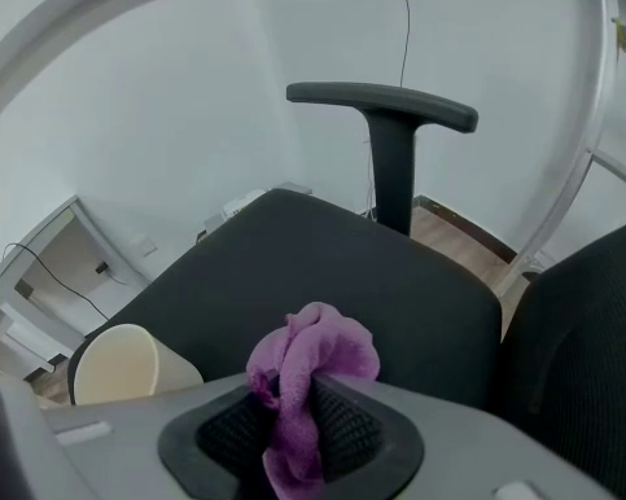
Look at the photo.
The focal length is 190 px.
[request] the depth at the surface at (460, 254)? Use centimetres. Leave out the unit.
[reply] 89.3
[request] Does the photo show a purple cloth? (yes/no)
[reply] yes
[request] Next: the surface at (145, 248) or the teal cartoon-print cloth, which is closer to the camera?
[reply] not in the image
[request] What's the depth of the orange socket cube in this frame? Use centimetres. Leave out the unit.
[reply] not in view
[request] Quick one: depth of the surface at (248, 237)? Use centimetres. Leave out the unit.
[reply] 29.9
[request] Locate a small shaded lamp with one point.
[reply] no small shaded lamp in view
